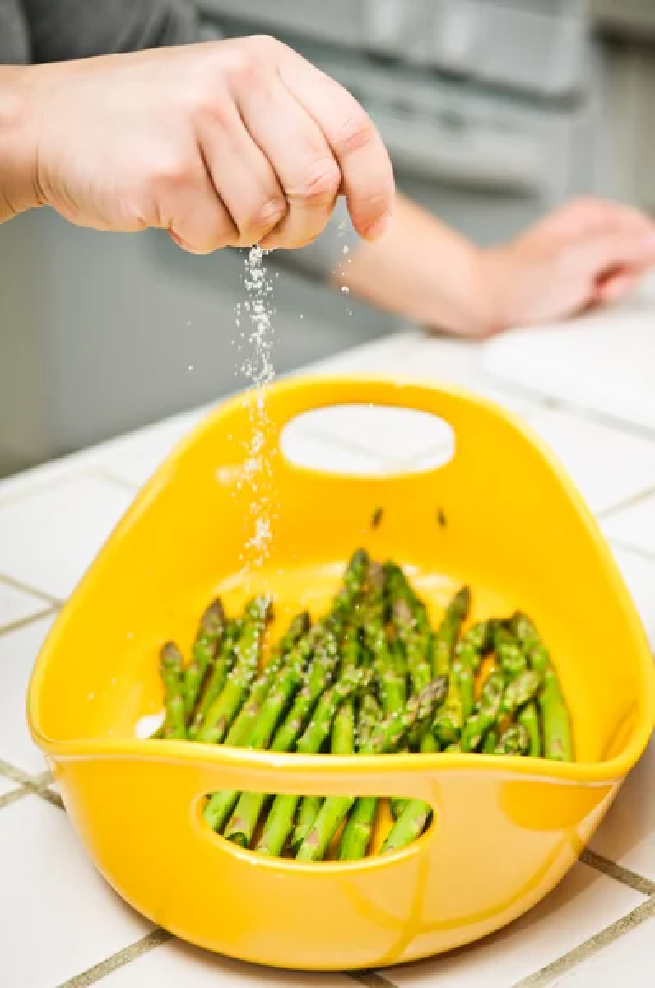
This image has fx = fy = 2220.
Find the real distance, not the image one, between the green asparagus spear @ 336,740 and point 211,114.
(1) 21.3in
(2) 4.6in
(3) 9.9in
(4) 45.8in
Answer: (3)
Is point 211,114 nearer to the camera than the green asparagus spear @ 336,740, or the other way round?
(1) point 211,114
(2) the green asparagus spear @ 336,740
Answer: (1)
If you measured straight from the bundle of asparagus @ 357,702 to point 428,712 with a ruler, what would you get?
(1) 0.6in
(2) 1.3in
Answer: (2)
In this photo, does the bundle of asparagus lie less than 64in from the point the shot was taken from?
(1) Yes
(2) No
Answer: (1)
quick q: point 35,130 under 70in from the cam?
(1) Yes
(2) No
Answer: (1)
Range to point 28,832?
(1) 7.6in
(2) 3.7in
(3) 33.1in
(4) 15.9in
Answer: (3)
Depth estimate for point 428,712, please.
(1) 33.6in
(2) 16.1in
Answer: (1)
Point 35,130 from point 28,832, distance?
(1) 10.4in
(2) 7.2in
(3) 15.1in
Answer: (1)
